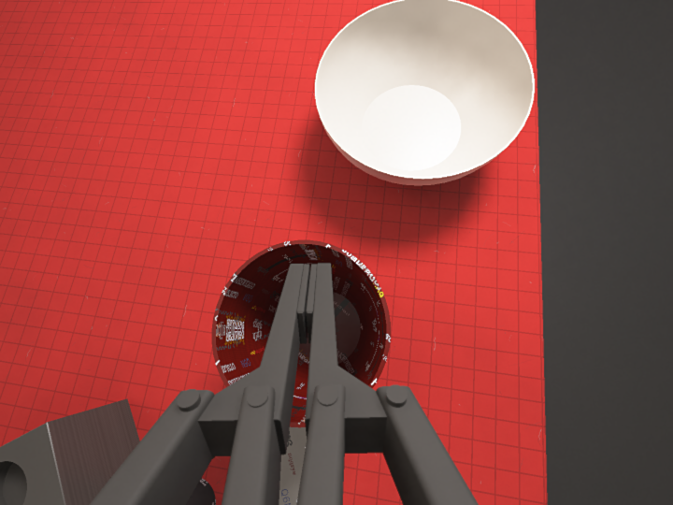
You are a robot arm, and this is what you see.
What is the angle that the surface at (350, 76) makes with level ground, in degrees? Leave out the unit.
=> 52
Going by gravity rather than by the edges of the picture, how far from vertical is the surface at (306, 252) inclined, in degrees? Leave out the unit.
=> 2
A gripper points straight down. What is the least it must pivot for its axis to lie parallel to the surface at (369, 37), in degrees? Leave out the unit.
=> 23
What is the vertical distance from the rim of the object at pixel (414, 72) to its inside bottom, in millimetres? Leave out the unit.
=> 55
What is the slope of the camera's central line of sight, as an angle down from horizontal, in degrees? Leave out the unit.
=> 75
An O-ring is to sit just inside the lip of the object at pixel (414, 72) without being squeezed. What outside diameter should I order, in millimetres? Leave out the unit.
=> 162
